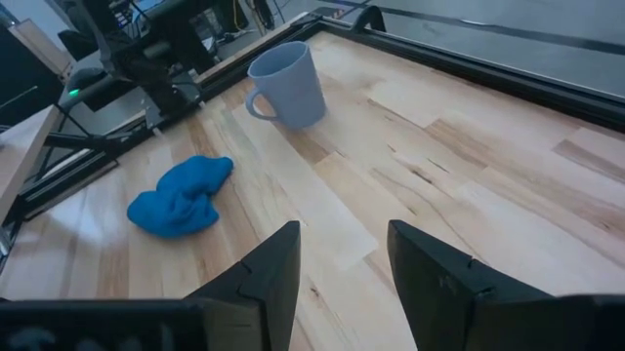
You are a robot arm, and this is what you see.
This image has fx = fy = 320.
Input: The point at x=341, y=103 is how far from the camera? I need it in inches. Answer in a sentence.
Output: I'd say 18.7in.
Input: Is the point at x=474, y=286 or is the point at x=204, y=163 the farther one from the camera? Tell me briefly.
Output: The point at x=204, y=163.
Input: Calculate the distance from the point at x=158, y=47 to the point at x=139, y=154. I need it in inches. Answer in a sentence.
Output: It comes to 18.2in.
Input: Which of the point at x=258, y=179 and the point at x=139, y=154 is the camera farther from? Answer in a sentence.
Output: It's the point at x=139, y=154.
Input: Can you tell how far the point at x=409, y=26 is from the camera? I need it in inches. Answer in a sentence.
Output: It's roughly 99.3in from the lens.
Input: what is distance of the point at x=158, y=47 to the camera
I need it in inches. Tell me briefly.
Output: Approximately 36.3in.
